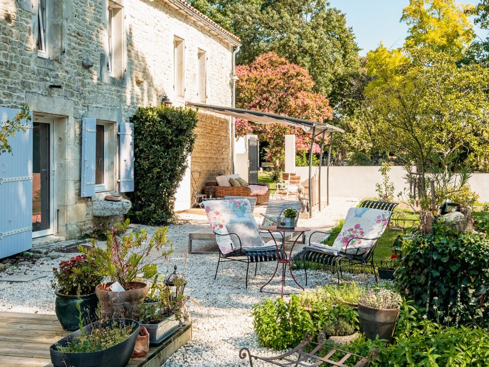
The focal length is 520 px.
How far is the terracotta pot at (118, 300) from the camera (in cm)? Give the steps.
Opposite edges: (95, 292), (147, 292)
Physical size ≈ 36.9 cm
Size in the image = 147 - 95 = 52 px
Depth = focal length × physical size / size in the image = 520 × 36.9 / 52 = 369.0 cm
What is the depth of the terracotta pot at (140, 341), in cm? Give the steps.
Opposite edges: (143, 325), (134, 357)
Physical size ≈ 22.9 cm
Size in the image = √((143 - 134)² + (357 - 325)²) = 33 px
Depth = focal length × physical size / size in the image = 520 × 22.9 / 33 = 360.8 cm
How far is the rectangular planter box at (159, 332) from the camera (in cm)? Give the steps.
Opposite edges: (147, 330), (180, 321)
Physical size ≈ 25.8 cm
Size in the image = √((180 - 147)² + (330 - 321)²) = 34 px
Depth = focal length × physical size / size in the image = 520 × 25.8 / 34 = 394.6 cm
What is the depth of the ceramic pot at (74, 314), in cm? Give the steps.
Opposite edges: (55, 307), (97, 307)
Physical size ≈ 31.4 cm
Size in the image = 97 - 55 = 42 px
Depth = focal length × physical size / size in the image = 520 × 31.4 / 42 = 388.8 cm
